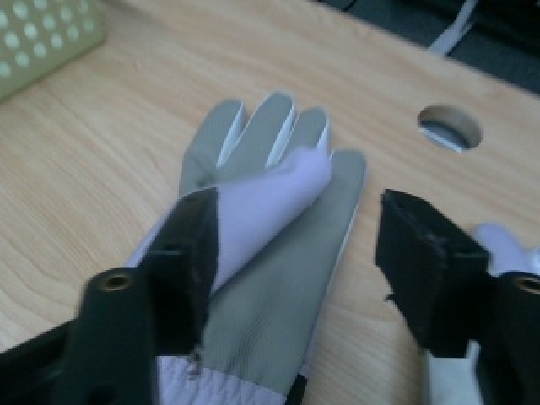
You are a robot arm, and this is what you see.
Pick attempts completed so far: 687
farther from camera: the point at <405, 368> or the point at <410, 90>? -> point at <410, 90>
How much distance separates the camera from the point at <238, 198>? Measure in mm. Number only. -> 183
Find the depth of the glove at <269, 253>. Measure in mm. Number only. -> 190
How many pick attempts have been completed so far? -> So far, 687 pick attempts have been completed.
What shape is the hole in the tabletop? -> Round
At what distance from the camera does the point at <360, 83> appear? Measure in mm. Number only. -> 310
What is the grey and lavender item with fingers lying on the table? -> Glove
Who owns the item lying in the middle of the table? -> I can't tell from the photo who owns it.
